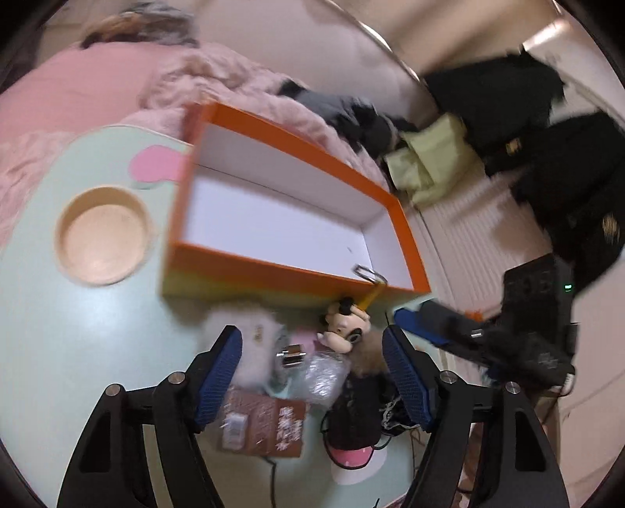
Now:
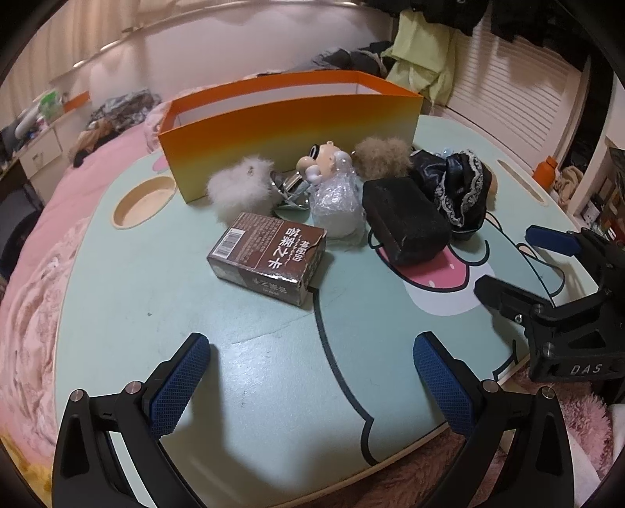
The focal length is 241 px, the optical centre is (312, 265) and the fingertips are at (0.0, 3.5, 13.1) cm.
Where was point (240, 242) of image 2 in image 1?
[246, 430]
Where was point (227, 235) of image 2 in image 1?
[230, 421]
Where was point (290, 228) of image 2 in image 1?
[282, 408]
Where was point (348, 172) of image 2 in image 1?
[344, 361]
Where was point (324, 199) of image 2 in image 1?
[315, 387]
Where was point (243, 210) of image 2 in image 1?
[237, 389]
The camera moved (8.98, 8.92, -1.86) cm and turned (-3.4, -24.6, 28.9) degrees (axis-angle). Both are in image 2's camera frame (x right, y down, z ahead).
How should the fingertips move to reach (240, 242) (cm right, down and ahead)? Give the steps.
Same point in image 1: (246, 430)
Lens distortion: noticeable, but triangulation still works here
Corrected for the turn = (246, 430) rotated by (3.4, 24.6, -28.9) degrees = (433, 403)
Shift in x = 433 - 240 = 193 px
Pixels from centre = 433 - 312 = 121 px
Depth = (focal length · move right - pixels from centre · move ahead) / shift = (241 · 8.98 - 121 · (-1.86)) / 193 = (2164.18 - (-225.06)) / 193 = 2389.24 / 193 = 12.4 cm
Right of the camera = (x - centre x) · depth / focal length = (240 - 312) · 12.4 / 241 = -3.7 cm
Down from the camera = (y - centre y) · depth / focal length = (242 - 265) · 12.4 / 241 = -1.2 cm
Offset = (right, down, depth) - fingertips = (-3.7, -1.2, 12.4) - (0.0, 3.5, 13.1) = (-3.7, -4.7, -0.7) cm
Is that point where the fingertips would close? no
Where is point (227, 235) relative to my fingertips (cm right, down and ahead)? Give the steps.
Same point in image 1: (230, 421)
Lens distortion: noticeable, but triangulation still works here
Corrected for the turn = (230, 421) rotated by (3.4, 24.6, -28.9) degrees = (413, 398)
Shift in x = 413 - 227 = 186 px
Pixels from centre = 413 - 312 = 101 px
Depth = (focal length · move right - pixels from centre · move ahead) / shift = (241 · 8.98 - 101 · (-1.86)) / 186 = (2164.18 - (-187.86)) / 186 = 2352.04 / 186 = 12.6 cm
Right of the camera ≈ -4.7 cm
Down from the camera ≈ -1.7 cm
Offset = (right, down, depth) - fingertips = (-4.7, -1.7, 12.6) - (0.0, 3.5, 13.1) = (-4.7, -5.2, -0.5) cm
Is that point where the fingertips would close? no
